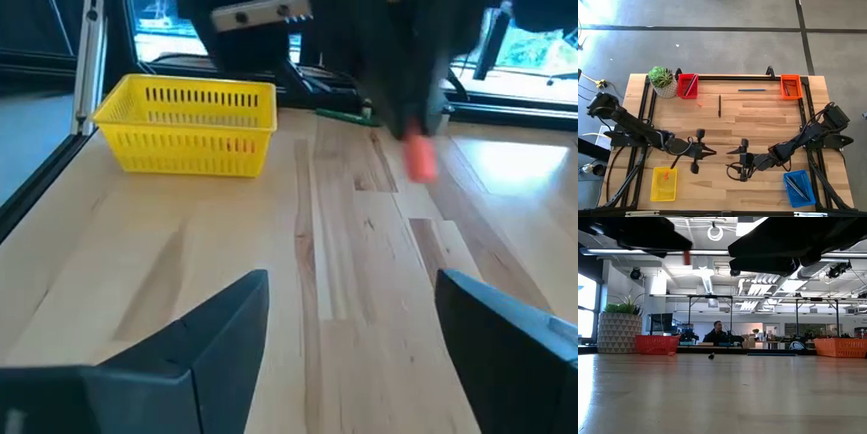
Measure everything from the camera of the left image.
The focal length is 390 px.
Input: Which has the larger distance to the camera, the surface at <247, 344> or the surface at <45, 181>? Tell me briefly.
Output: My answer is the surface at <45, 181>.
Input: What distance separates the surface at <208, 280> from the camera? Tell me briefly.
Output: About 279 millimetres from the camera.
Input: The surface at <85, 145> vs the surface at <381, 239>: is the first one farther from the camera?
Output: yes
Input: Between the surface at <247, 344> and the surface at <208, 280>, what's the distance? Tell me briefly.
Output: Looks like 200 millimetres.
